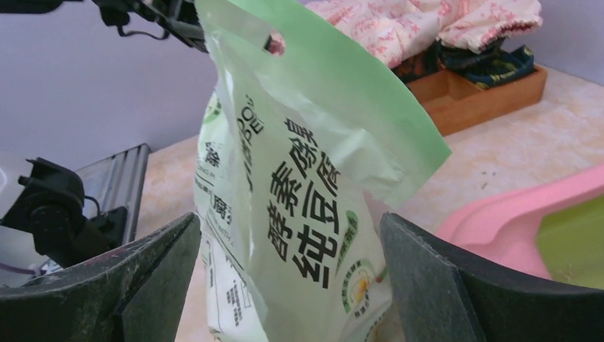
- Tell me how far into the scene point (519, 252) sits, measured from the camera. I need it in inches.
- about 8 inches
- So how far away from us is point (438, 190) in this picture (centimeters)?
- about 39 centimeters
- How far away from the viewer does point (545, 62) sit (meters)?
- about 0.55 meters
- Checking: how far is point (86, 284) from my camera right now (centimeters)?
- about 7 centimeters
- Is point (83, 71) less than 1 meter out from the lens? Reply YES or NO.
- YES
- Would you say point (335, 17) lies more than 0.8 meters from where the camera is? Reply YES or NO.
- NO
